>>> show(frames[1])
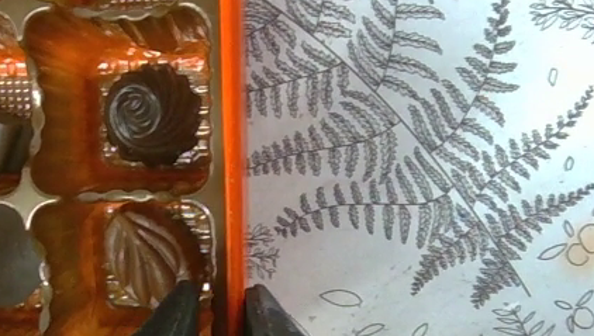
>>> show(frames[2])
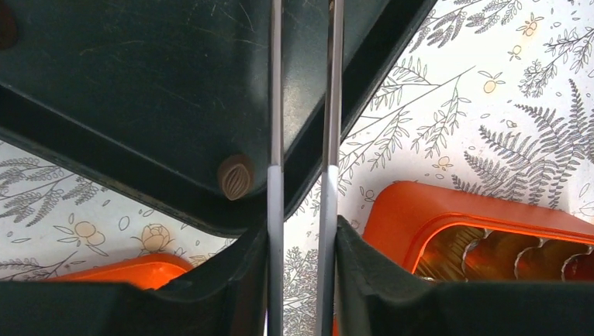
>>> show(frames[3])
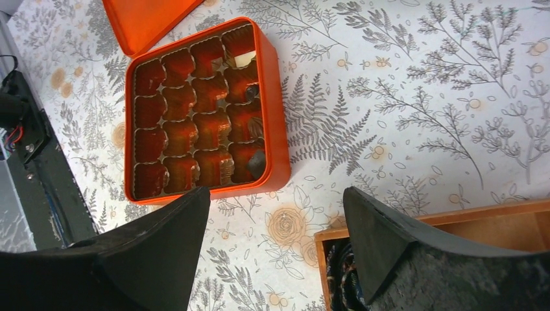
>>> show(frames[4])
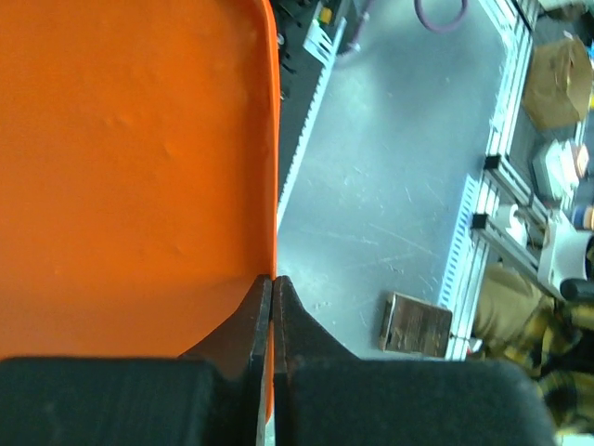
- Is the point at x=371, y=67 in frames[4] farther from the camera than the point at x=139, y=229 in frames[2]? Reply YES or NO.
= YES
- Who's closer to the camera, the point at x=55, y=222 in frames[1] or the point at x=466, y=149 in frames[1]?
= point at x=55, y=222 in frames[1]
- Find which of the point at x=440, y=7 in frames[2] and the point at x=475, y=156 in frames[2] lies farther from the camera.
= point at x=475, y=156 in frames[2]
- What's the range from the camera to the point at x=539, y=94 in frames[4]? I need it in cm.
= 279.2
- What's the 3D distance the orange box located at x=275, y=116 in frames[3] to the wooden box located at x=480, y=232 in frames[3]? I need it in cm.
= 21.3
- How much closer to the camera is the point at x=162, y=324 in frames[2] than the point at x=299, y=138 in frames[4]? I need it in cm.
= 40.1
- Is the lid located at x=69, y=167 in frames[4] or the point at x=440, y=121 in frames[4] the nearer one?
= lid located at x=69, y=167 in frames[4]
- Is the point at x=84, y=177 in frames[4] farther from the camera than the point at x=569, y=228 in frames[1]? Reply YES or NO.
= NO
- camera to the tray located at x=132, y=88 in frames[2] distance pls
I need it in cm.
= 17.7
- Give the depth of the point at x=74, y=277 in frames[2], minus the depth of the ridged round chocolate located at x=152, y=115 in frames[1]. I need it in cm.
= 3.2
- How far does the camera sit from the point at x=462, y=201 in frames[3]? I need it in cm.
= 24.9
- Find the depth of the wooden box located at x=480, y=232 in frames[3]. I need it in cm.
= 23.7
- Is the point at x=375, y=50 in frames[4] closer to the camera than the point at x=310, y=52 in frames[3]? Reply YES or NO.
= NO
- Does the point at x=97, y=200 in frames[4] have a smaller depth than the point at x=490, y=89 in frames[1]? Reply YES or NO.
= YES
